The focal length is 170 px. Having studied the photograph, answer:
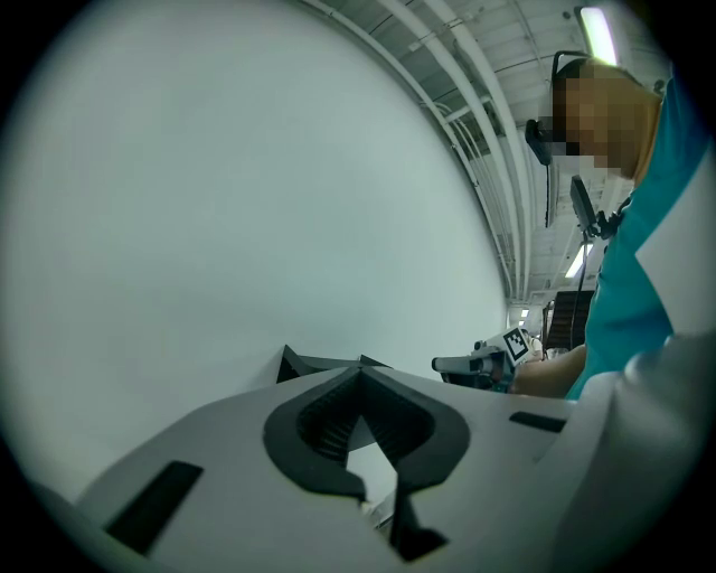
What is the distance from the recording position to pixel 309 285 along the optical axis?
0.972 feet

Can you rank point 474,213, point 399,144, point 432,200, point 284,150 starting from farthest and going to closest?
point 474,213 > point 432,200 > point 399,144 > point 284,150

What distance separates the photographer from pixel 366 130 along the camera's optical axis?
40.8 centimetres

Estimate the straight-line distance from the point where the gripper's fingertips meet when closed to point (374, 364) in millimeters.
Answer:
262

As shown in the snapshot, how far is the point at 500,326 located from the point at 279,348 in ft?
11.832

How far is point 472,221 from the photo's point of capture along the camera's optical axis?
113.2 centimetres

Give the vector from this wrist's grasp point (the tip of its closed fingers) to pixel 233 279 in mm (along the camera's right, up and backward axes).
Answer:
(-189, 63, -105)

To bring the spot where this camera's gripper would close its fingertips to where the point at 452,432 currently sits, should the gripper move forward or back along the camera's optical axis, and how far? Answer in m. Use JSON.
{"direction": "back", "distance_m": 0.067}

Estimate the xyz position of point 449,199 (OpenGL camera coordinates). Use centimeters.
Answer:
(50.2, 47.2, -80.1)

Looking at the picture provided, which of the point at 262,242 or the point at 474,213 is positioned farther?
the point at 474,213

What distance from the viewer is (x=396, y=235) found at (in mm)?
469

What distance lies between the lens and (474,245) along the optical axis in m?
1.110

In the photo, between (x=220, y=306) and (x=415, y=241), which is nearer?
(x=220, y=306)

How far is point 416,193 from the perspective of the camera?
56.5 cm

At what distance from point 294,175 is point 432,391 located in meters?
0.367

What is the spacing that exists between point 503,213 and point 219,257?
2241 mm

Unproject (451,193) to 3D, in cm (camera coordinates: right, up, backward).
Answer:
(54.9, 54.2, -84.0)

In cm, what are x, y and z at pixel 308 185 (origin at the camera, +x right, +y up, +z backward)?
(-9.6, 19.6, -29.4)

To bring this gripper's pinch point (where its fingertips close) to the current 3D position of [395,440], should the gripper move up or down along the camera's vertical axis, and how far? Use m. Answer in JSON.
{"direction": "down", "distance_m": 0.031}

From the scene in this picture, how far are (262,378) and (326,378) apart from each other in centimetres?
22.0

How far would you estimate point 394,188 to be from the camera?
476 millimetres

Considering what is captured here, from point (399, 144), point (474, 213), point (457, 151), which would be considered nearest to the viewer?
point (399, 144)

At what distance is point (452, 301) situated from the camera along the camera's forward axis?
0.750 meters

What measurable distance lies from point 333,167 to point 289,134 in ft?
0.390

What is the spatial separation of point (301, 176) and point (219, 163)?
14.8cm

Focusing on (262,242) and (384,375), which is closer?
(384,375)

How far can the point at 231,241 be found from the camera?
0.697 ft
